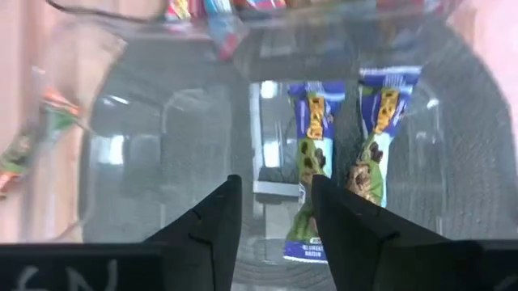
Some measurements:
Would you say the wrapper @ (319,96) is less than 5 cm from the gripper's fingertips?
No
